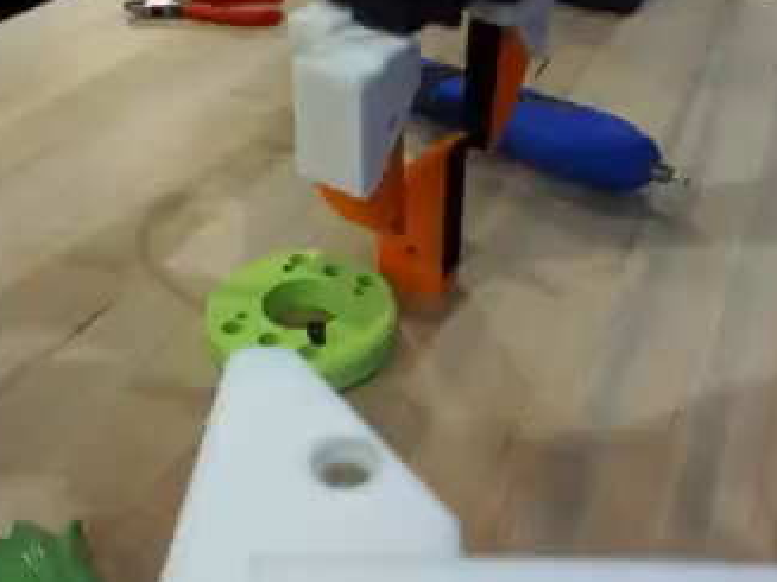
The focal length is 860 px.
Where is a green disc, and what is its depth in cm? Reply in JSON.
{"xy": [302, 302], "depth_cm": 42.5}
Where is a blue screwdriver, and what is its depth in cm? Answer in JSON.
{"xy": [566, 138], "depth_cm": 52.5}
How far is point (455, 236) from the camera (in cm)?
44.7
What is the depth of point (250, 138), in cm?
57.3
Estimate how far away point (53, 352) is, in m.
0.403
